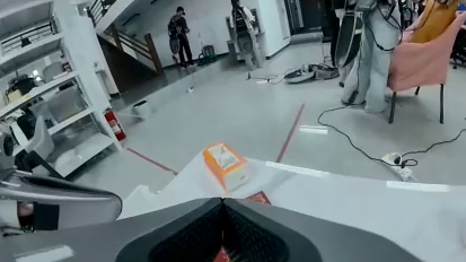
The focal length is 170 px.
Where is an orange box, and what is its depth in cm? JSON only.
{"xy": [229, 167], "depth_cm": 45.6}
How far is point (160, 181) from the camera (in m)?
1.21
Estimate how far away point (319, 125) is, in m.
1.29
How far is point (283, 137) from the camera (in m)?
1.30
